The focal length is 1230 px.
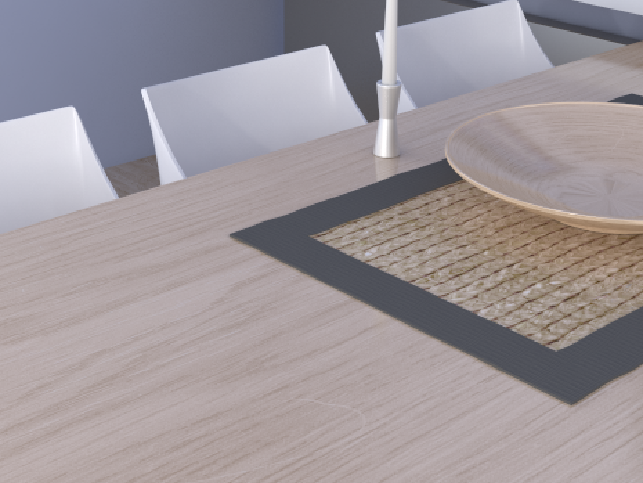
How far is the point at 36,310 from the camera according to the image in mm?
1527

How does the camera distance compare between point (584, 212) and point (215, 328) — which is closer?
point (215, 328)

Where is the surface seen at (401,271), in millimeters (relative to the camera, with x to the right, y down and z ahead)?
(106, 40, 1638)

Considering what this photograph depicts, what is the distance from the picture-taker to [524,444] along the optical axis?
128 cm

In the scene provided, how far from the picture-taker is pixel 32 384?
1370 mm

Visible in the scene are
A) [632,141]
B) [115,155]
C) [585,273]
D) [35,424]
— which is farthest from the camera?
[115,155]

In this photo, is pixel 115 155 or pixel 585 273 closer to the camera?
pixel 585 273

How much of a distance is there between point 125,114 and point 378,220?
7.48 ft

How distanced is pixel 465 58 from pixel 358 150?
751mm

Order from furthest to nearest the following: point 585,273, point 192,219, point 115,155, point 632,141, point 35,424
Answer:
point 115,155
point 632,141
point 192,219
point 585,273
point 35,424

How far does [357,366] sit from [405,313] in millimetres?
138

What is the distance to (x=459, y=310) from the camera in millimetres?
1537

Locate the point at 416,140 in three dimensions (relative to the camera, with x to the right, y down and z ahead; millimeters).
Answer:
(163, -174, 2110)

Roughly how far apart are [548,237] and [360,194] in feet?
0.98

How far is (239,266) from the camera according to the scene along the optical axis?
1.65 metres

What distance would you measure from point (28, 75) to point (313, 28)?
971mm

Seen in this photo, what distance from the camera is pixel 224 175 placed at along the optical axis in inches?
76.9

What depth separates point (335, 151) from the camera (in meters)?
2.06

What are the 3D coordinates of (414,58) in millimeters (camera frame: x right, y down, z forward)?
(198, -391, 2622)

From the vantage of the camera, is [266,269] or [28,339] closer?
[28,339]

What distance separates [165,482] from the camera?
121 centimetres

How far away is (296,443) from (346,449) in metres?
0.05

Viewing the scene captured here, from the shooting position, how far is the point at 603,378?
139cm
